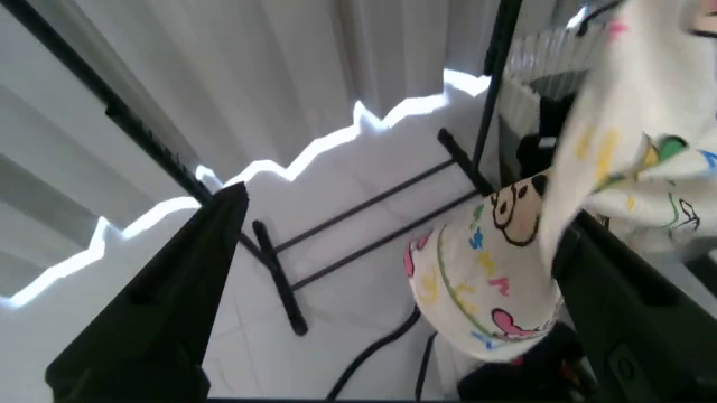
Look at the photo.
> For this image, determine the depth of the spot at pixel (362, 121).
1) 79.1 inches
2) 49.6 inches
2) 49.6 inches
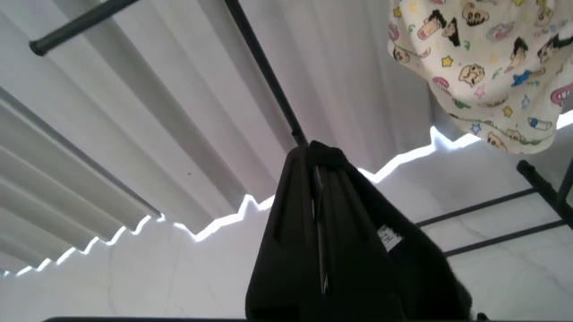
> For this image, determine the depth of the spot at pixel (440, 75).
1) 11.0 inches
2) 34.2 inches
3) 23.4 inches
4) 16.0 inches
3) 23.4 inches
